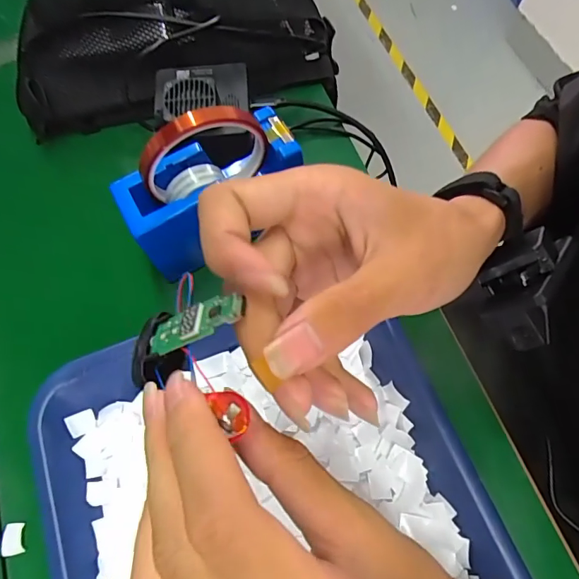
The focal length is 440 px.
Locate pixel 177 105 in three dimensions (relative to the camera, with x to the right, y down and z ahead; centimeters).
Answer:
(-8.7, -14.3, 34.6)

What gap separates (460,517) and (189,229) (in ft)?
0.820

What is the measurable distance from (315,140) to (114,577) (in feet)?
1.168

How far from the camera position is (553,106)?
0.315 metres

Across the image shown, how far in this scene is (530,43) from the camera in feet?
4.890

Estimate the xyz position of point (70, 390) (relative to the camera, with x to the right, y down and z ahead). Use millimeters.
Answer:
(-147, 68, 299)

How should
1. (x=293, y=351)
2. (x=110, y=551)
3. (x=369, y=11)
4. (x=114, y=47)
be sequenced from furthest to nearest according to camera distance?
(x=369, y=11), (x=114, y=47), (x=110, y=551), (x=293, y=351)

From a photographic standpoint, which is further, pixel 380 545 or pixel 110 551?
pixel 110 551

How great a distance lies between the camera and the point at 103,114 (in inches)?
16.06

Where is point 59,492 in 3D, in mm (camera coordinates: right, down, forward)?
(-145, 128, 280)

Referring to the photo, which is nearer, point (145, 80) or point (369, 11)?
point (145, 80)

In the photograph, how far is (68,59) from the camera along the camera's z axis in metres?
0.378

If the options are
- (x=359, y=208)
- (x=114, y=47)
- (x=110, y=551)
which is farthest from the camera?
(x=114, y=47)

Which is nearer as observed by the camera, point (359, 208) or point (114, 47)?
point (359, 208)

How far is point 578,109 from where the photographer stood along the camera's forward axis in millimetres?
279

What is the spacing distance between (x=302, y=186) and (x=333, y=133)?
260 mm

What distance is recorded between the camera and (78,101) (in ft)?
1.300

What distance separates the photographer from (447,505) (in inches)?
10.66

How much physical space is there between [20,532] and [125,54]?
0.376 metres

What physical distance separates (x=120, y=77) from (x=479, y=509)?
43.1 centimetres

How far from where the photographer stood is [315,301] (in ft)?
0.470

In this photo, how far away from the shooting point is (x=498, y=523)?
0.254m

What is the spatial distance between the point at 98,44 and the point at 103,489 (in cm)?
35.0
